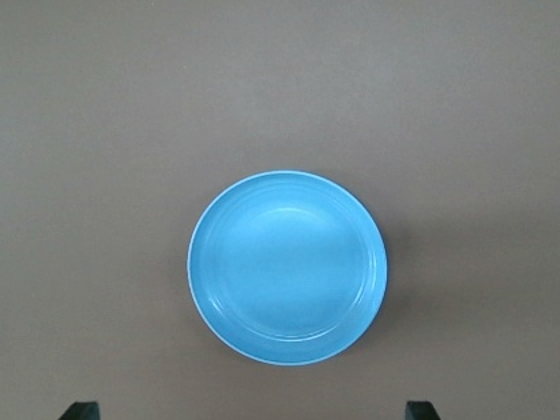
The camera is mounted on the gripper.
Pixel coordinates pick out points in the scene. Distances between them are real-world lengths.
From pixel x=58, y=74, how far is pixel x=507, y=23?
Answer:
44.9 centimetres
Find the distance between pixel x=507, y=23 and the camera.
Answer:
48.7 centimetres
I need to know if pixel x=268, y=91 is closer than 80 centimetres to the camera. Return a boolean.
Answer:
true
If you measured straight from pixel x=59, y=55 to pixel x=298, y=223 with a ruler, what would you get?
Answer:
29.9 centimetres
